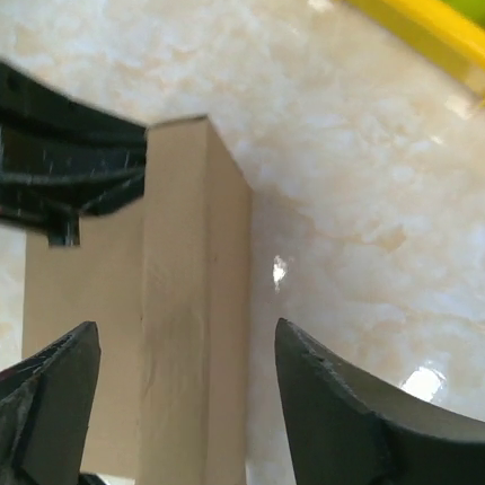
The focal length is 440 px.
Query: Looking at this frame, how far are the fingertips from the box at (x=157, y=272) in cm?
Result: 6.2 cm in a straight line.
